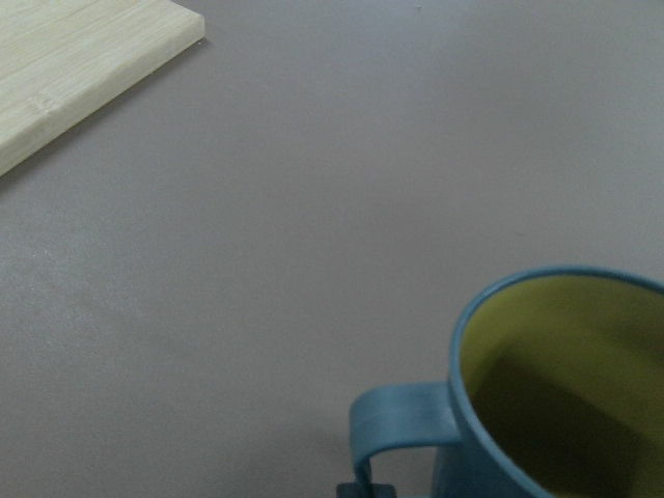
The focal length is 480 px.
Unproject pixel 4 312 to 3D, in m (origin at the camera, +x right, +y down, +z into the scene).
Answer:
(-0.146, 0.027, 0.213)

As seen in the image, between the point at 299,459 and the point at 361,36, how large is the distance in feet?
1.14

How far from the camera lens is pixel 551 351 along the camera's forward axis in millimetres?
160

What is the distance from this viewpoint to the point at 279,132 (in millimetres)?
322

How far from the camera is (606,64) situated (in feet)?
1.56

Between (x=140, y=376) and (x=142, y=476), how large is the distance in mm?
41

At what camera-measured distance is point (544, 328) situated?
0.15m

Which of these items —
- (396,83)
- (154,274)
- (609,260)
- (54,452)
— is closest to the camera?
(54,452)

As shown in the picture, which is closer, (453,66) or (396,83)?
(396,83)

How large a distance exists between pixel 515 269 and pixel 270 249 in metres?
0.15

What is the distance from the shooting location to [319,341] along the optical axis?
0.24 m

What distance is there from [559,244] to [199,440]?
0.804 ft

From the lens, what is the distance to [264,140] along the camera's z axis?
314mm

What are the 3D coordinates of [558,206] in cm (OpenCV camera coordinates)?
(15.6, -3.1, 33.3)

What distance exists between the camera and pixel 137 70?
1.033 ft

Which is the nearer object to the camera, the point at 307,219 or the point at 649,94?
the point at 307,219

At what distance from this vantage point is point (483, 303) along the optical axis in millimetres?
142

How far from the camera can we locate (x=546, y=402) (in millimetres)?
173

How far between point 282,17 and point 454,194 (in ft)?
0.73

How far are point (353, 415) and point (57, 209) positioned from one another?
0.20m

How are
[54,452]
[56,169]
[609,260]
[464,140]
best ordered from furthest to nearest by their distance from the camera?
1. [464,140]
2. [609,260]
3. [56,169]
4. [54,452]

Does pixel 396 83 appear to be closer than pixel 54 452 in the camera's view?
No

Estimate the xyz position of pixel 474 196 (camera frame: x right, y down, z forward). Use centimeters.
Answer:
(9.5, -3.7, 32.2)
